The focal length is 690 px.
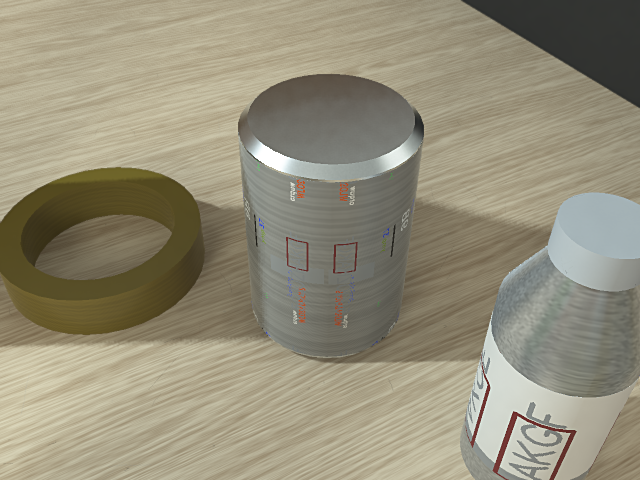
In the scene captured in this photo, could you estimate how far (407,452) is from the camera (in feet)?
0.94

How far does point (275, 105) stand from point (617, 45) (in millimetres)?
321

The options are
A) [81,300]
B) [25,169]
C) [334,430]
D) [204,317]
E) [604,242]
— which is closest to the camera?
[604,242]

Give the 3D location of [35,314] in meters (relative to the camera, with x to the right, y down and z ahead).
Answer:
(-0.135, 0.035, 0.329)

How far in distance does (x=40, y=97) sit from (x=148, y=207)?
0.17 metres

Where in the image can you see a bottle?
(559, 348)

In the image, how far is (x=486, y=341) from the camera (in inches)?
9.73

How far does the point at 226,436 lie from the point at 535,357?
5.43 inches

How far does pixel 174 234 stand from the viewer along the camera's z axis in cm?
34.9

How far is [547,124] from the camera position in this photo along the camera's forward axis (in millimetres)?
472

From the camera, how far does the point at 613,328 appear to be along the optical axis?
0.21 m

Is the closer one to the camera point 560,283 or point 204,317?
point 560,283

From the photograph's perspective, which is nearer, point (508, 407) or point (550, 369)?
point (550, 369)

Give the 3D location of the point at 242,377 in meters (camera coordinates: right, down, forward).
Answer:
(-0.035, 0.062, 0.313)

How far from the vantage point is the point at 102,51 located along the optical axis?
0.54 m

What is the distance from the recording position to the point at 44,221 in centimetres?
37.0

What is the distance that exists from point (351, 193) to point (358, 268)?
4.0 centimetres

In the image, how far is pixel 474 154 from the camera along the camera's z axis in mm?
445
